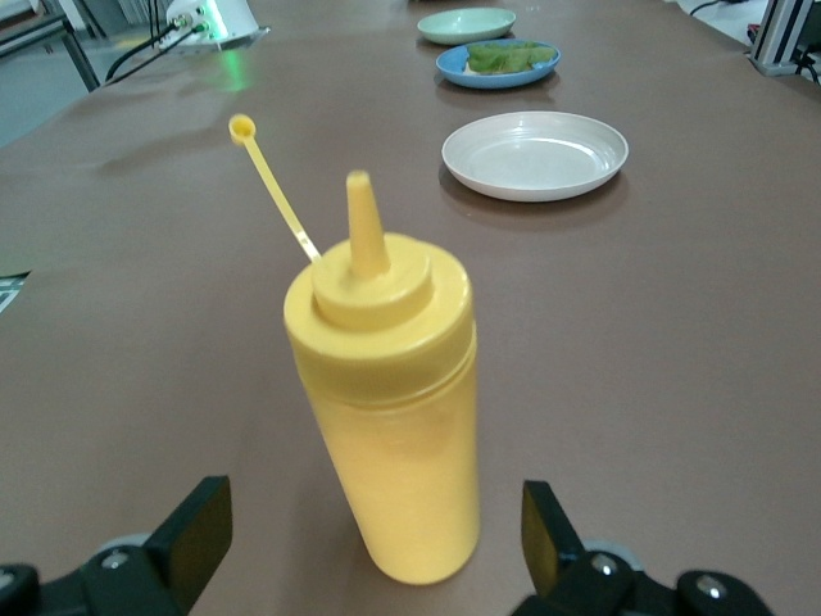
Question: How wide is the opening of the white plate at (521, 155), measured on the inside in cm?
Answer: 19

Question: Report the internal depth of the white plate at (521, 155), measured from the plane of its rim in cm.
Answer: 2

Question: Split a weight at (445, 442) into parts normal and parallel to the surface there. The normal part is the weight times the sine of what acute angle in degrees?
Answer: 1

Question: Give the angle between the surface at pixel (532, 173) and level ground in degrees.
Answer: 1

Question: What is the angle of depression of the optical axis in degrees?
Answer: 41

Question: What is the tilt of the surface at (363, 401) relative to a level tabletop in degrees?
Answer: 87

